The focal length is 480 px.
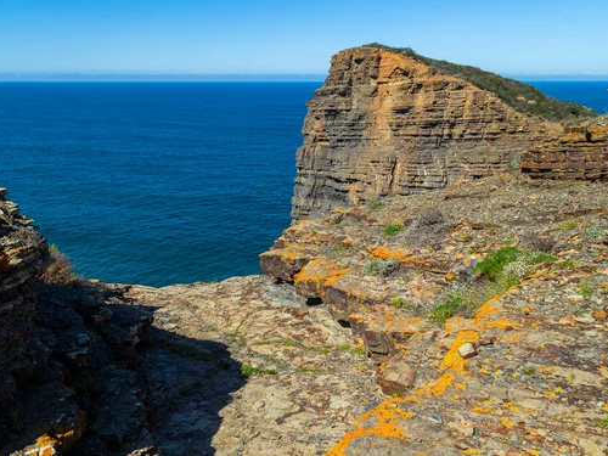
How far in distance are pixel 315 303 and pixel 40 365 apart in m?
11.0

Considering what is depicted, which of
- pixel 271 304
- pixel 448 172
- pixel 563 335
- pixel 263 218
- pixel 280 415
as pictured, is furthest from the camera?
pixel 263 218

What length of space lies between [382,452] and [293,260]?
13.7 meters

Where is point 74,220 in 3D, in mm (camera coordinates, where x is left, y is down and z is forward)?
(26389, -837, 54350)

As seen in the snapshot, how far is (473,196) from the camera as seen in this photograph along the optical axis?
23.6 m

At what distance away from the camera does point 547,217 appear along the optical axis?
18268 mm

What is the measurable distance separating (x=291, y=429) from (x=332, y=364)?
3.65 m

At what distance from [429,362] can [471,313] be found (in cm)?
273

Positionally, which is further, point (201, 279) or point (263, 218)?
point (263, 218)

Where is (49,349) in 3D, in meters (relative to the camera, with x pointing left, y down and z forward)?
(6.60, 3.15, 12.20)

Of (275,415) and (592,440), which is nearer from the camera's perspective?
(592,440)

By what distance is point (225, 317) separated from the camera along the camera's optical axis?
20145 millimetres

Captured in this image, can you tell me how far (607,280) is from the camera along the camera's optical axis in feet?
38.7

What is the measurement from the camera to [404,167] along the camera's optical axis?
39.0 metres

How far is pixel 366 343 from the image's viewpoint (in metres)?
14.7

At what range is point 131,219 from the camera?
56.1 meters

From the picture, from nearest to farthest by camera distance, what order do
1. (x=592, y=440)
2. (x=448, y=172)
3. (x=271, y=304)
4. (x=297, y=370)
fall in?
(x=592, y=440), (x=297, y=370), (x=271, y=304), (x=448, y=172)

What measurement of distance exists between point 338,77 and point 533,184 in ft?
76.4

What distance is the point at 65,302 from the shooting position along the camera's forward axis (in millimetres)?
16338

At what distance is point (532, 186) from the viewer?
909 inches

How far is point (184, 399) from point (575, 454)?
1033cm

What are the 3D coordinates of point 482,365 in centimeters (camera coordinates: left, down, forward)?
(-359, 278, 994)
